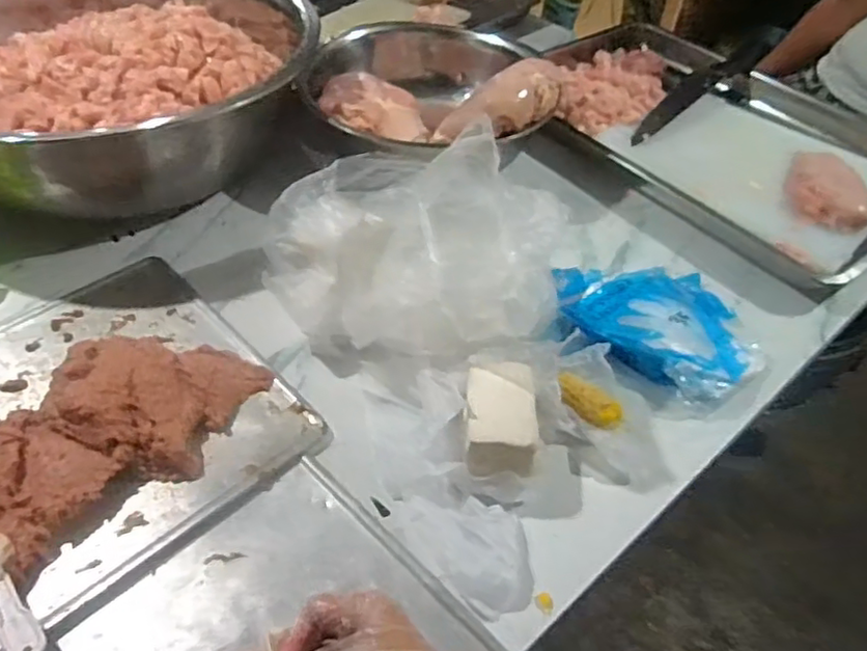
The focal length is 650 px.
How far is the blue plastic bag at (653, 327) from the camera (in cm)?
68.8
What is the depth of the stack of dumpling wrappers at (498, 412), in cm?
56.5
